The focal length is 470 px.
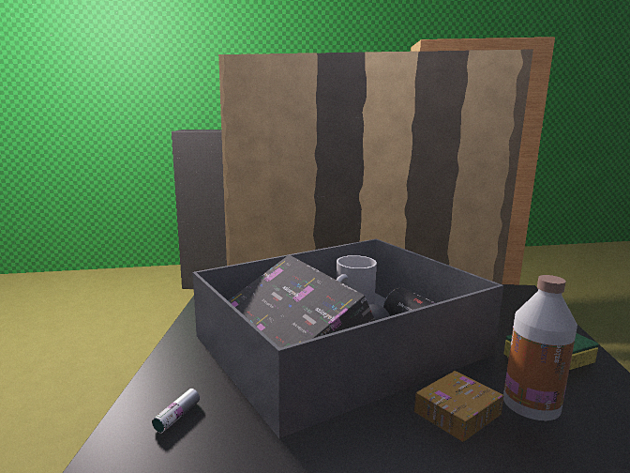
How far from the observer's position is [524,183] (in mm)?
2438

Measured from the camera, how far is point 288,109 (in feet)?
3.988

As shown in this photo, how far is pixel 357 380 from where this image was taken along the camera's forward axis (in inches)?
24.46

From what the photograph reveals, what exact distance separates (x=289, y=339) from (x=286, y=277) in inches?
5.99

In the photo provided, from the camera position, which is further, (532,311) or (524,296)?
(524,296)

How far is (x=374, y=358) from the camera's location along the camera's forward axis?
62.9 centimetres

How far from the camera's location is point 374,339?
62.0cm

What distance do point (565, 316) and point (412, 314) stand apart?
0.182m

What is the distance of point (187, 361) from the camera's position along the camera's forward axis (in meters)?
0.729

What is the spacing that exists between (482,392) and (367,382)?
0.482 feet

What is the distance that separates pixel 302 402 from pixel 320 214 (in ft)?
2.496

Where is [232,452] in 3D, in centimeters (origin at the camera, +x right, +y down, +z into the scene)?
(-9.8, 25.4, 54.3)

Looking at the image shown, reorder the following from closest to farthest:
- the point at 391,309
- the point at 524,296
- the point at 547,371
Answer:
1. the point at 547,371
2. the point at 391,309
3. the point at 524,296

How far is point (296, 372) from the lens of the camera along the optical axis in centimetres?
56.0

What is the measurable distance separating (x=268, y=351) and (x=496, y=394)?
0.304 m

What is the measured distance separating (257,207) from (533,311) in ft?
2.719

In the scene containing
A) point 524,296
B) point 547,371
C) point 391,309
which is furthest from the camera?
point 524,296

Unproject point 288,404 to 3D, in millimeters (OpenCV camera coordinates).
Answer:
(-33, 202, 565)

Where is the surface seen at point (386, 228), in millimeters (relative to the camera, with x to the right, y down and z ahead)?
(193, -22, 1292)

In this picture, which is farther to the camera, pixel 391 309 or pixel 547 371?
pixel 391 309

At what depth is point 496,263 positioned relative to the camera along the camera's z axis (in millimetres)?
1306

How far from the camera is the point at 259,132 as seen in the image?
1235mm
